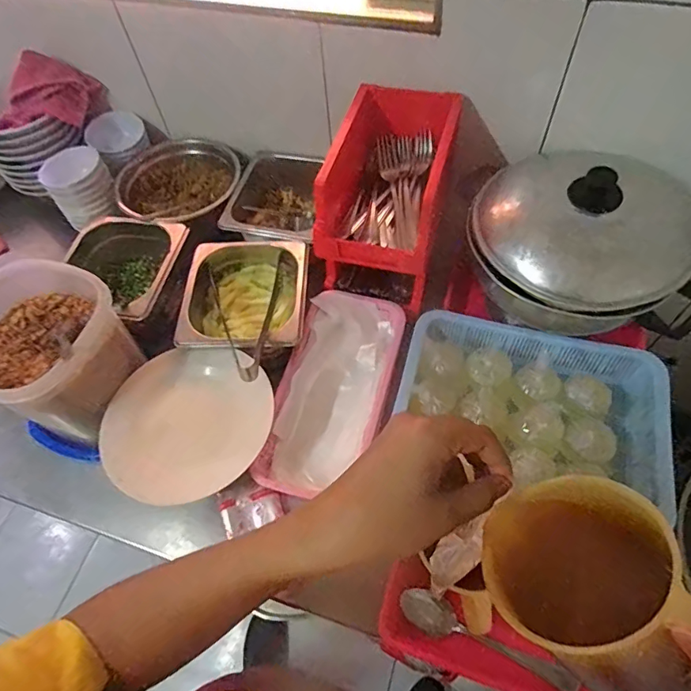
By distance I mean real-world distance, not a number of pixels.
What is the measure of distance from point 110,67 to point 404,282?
1.852 ft

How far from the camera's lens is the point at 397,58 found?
2.351 feet

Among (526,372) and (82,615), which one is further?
(526,372)

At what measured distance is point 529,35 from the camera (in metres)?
0.752

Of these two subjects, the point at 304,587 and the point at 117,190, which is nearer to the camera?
the point at 304,587

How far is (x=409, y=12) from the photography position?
57.8 centimetres

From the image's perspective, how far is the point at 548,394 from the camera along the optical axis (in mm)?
572

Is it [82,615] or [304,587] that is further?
[304,587]

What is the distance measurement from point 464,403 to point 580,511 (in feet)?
0.902

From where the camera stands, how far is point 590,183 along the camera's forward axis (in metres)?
0.521

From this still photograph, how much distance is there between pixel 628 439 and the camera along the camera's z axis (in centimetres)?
59.4

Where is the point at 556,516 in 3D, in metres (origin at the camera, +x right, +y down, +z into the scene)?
(0.132, 0.107, 0.302)

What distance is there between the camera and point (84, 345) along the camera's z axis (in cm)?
50.0

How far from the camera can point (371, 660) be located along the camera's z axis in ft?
4.409

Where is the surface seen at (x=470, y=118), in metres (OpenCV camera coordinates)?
(0.161, -0.293, 0.624)

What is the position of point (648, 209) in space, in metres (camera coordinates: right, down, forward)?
(0.326, -0.146, 0.519)

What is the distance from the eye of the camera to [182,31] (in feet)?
2.454

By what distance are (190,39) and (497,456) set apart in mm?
796

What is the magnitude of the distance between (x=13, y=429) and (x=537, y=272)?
698 millimetres

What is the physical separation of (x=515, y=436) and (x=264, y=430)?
285 millimetres

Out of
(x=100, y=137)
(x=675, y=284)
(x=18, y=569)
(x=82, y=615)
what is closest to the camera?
(x=82, y=615)

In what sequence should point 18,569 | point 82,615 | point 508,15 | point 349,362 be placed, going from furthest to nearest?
point 18,569
point 508,15
point 349,362
point 82,615

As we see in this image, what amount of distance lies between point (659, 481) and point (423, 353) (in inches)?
11.59
